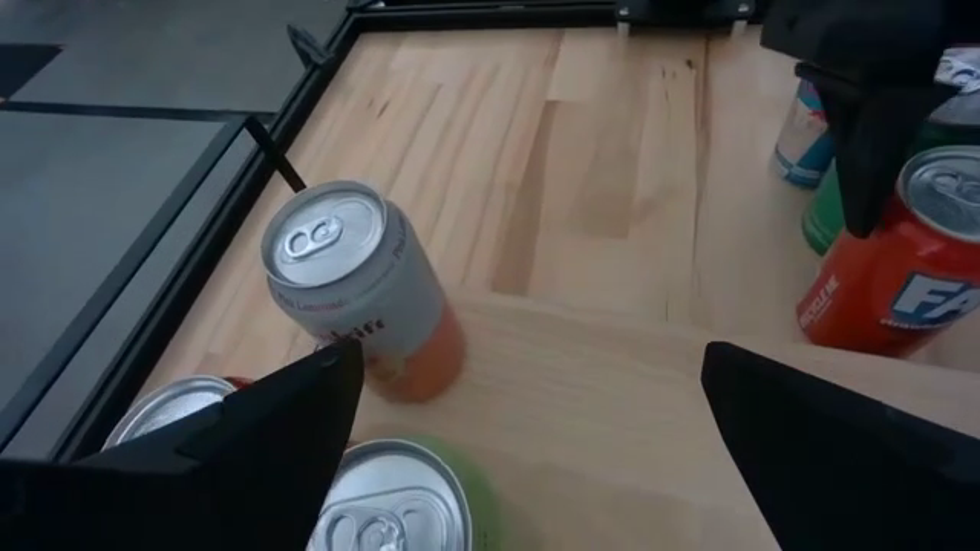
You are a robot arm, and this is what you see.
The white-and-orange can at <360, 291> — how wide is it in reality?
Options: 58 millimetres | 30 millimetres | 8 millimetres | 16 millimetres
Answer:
58 millimetres
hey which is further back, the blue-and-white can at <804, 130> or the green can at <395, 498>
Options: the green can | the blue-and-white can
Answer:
the blue-and-white can
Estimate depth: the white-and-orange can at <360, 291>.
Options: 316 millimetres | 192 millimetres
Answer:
192 millimetres
